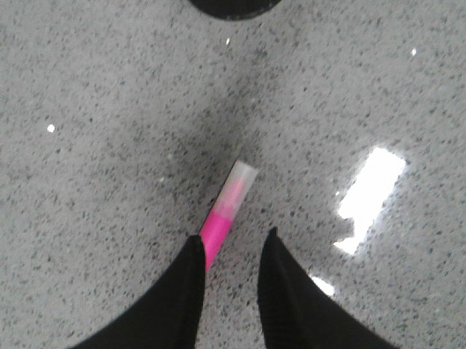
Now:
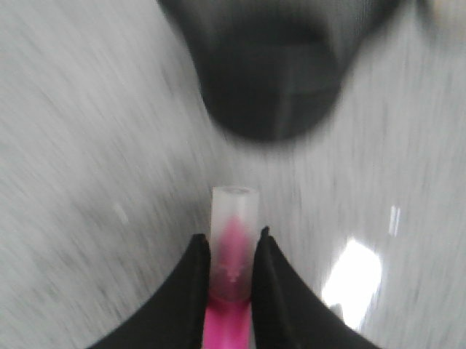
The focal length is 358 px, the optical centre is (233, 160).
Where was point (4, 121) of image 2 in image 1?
out of view
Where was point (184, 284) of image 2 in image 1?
on the gripper
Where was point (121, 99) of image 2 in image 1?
out of view
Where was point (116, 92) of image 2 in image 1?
out of view
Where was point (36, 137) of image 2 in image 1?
[29, 16]
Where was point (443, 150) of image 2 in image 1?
out of view
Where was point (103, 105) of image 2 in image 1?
out of view
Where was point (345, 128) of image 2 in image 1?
out of view
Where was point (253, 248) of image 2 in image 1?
on the gripper
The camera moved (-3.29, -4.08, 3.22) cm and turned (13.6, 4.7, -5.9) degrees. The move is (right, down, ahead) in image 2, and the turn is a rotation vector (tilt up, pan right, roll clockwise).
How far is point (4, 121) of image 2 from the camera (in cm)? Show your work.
Same point in image 1: out of view, so can't triangulate
Estimated depth ≈ 23.7 cm
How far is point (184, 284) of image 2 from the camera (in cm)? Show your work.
Same point in image 1: it moves with the camera, so can't triangulate
Estimated depth ≈ 8.3 cm
